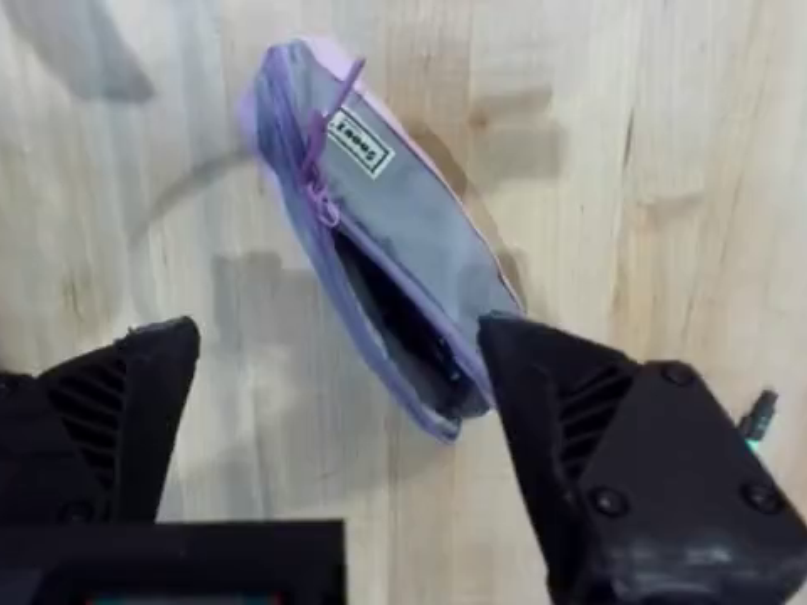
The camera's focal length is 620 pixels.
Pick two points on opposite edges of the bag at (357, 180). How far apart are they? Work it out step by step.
True size ≈ 21.9 cm
Opposite edges: (282, 45), (486, 410)
Apparent size = √((486 − 282)² + (410 − 45)²) = 418 px
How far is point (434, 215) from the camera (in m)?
0.307
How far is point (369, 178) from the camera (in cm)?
29.6
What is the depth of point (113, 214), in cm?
37.3
